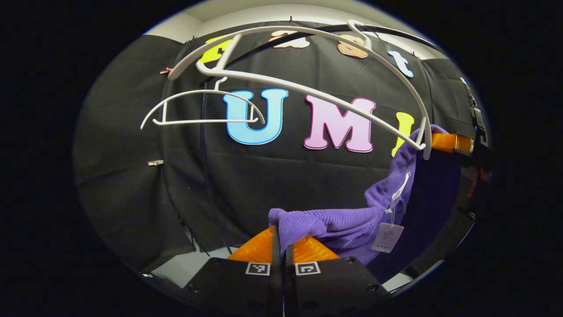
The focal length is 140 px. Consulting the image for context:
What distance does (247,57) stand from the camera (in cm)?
23.3

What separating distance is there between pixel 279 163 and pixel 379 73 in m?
0.778

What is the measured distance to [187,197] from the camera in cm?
80.1

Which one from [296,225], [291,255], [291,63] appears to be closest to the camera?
[291,255]

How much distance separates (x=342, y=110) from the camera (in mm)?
560

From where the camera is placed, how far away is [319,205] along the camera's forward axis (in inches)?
27.59

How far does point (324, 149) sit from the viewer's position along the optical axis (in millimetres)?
623

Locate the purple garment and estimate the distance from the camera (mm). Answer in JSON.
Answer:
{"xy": [334, 222], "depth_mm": 130}

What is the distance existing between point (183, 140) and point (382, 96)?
1159mm

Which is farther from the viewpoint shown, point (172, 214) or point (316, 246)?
point (172, 214)

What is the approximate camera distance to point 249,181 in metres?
0.721

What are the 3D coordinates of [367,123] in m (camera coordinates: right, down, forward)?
(0.401, -0.194, 0.553)

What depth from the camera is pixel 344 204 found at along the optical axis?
678 millimetres

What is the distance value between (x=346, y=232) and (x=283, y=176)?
1.815 feet

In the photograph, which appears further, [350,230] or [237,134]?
[237,134]

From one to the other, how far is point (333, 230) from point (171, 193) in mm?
1092

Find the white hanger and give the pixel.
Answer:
[308,88]

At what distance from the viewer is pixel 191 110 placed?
67.2 cm

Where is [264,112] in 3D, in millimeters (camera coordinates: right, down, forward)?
(-81, -252, 621)
